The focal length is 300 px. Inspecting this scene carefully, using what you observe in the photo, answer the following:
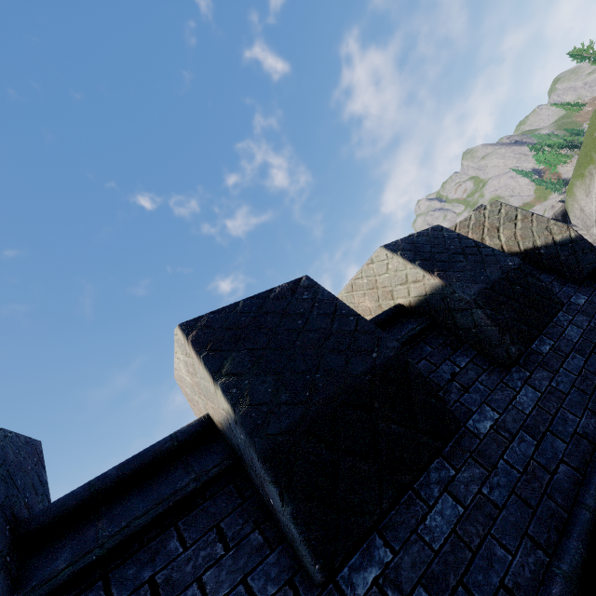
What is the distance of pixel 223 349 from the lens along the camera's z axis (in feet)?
6.98

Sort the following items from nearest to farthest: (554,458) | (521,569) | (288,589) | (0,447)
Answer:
(288,589)
(521,569)
(0,447)
(554,458)

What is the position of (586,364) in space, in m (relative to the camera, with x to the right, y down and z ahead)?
(3.00, 0.69, 3.11)

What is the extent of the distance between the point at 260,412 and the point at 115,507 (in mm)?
1057

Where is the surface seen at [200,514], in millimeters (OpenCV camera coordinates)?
(-586, 1304, 1795)

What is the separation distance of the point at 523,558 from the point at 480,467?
1.65 ft

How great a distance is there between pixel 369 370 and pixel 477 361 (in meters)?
1.56

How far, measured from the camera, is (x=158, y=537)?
1.69 m

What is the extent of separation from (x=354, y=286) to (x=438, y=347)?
4.76 feet

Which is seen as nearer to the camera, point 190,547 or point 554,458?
point 190,547

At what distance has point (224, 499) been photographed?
1.87m

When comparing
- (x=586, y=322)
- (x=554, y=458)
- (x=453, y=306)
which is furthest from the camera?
(x=586, y=322)

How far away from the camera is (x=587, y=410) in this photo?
8.72 ft

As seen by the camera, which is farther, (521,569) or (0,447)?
(0,447)

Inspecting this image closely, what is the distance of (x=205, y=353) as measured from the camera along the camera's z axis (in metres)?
2.09

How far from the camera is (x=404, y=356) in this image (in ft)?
7.50

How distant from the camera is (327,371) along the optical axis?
207 centimetres

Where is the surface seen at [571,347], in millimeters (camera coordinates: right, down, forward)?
(3013, 549, 3285)

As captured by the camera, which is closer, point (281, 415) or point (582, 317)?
point (281, 415)

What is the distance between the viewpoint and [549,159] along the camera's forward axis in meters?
76.9

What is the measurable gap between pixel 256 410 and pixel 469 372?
7.19ft

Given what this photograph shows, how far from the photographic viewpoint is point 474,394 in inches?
105

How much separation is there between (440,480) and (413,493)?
24 cm
